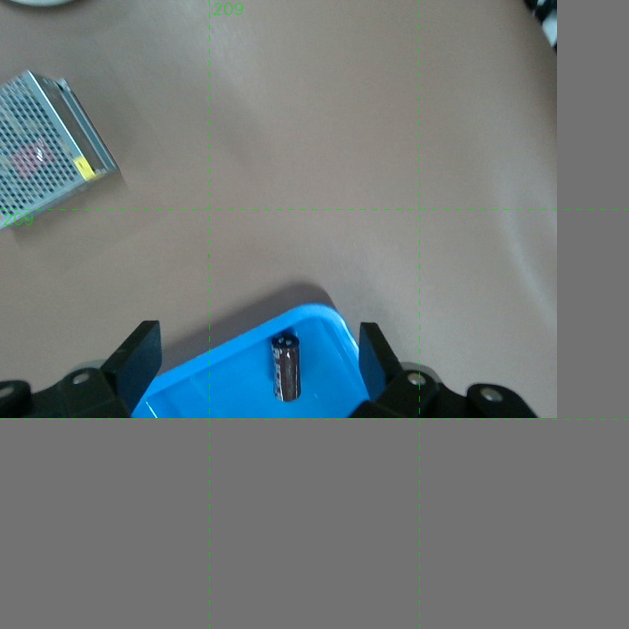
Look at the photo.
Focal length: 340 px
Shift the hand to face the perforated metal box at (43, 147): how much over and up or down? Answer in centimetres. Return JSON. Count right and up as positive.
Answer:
{"right_cm": -19.5, "up_cm": 10.7}
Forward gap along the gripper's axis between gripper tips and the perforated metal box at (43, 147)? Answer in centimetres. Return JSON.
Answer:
{"answer_cm": 13.5}
